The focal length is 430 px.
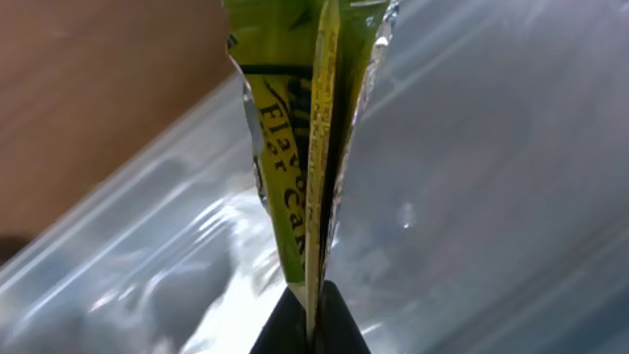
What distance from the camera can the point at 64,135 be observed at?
23.3cm

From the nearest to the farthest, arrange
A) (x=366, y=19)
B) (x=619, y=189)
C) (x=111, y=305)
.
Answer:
1. (x=366, y=19)
2. (x=619, y=189)
3. (x=111, y=305)

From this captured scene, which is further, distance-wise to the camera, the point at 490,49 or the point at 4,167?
the point at 4,167

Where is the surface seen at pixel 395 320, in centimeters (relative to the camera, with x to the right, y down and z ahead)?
(3.8, 6.7, 20.3)

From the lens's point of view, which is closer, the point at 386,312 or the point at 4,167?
the point at 386,312

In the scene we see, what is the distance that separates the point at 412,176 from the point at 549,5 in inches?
4.05

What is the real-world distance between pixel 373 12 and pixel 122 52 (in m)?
0.190

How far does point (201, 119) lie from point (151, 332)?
11.0 cm

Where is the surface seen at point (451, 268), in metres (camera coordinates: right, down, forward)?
(0.063, 0.042, 0.201)

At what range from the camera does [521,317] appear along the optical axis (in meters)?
0.197

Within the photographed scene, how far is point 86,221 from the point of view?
8.95 inches

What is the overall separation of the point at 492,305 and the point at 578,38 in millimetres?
130

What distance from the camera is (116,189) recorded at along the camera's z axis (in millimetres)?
226

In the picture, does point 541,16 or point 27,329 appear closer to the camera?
point 541,16

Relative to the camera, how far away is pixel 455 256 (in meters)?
0.201

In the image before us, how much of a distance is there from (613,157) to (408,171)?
0.299 ft

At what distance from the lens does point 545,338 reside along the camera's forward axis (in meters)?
0.196

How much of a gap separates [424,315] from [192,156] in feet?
0.454

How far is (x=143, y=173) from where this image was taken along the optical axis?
0.225 metres

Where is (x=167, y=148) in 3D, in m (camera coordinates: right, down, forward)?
(-0.078, -0.015, 0.224)

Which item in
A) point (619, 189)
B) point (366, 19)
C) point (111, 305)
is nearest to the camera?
point (366, 19)

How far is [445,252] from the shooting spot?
0.202m

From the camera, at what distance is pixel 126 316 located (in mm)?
215
